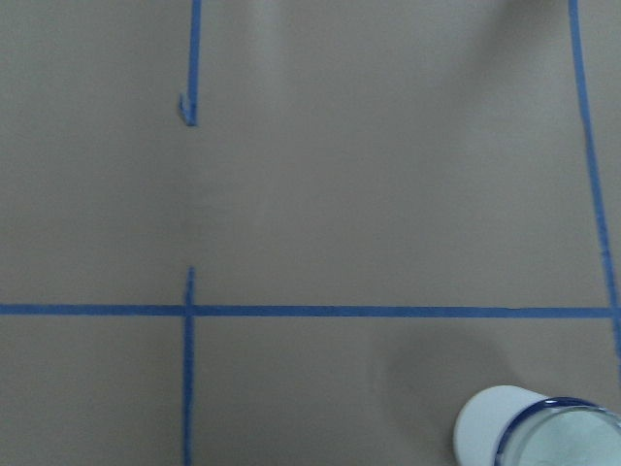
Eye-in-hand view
> Is the camera closer to the spot at x=589, y=149 than to the spot at x=496, y=419?
no
> Is the spot at x=210, y=419 less than 50 cm out from the lens?
yes
> how far apart the spot at x=573, y=236 and the spot at x=261, y=176
~30.9 cm
